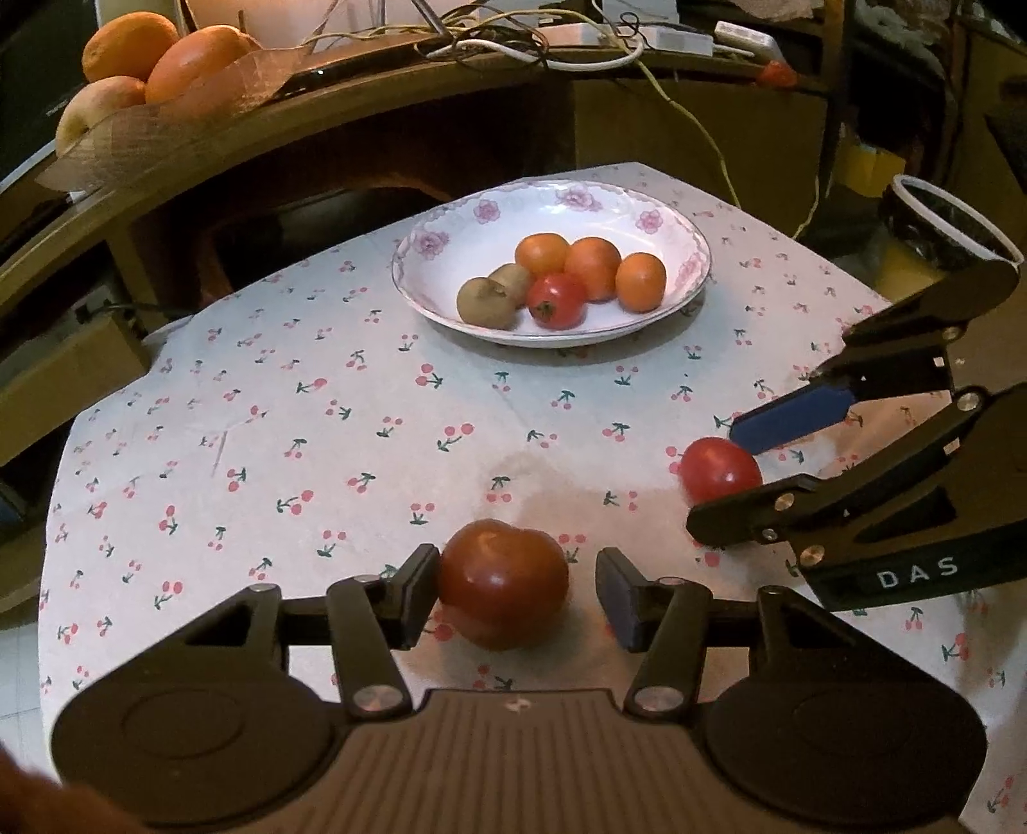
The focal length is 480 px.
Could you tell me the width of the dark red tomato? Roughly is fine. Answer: approximately 3 cm
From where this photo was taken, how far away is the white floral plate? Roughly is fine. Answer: approximately 24 cm
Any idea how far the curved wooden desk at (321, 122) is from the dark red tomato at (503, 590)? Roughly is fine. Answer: approximately 30 cm
